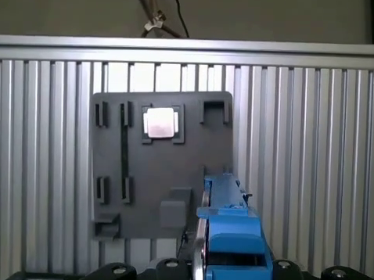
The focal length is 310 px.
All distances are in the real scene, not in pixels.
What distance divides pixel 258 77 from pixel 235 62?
0.041 meters

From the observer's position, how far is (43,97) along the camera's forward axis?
0.473 m

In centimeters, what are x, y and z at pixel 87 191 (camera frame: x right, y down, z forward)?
(-14.8, 7.7, 46.4)

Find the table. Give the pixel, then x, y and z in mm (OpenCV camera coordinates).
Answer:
[339, 155], at (229, 23, 454)

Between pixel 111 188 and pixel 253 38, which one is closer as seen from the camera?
pixel 111 188

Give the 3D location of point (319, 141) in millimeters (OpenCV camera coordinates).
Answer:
(198, 2, 455)

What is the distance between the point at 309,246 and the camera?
1.465 feet

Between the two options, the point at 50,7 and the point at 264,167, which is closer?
the point at 264,167

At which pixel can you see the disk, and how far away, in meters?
(199, 256), 0.114 meters

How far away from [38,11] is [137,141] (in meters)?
1.166

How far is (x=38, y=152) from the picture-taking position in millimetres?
470

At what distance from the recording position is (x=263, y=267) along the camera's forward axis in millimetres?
107

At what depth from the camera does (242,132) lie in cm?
46.0

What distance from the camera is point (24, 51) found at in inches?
18.68

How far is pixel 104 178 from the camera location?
0.445 m

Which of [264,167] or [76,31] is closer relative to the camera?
[264,167]

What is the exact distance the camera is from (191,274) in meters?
0.108

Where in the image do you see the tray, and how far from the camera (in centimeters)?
[135,192], 45.4 centimeters

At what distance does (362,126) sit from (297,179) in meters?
0.126

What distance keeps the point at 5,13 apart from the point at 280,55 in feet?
4.315
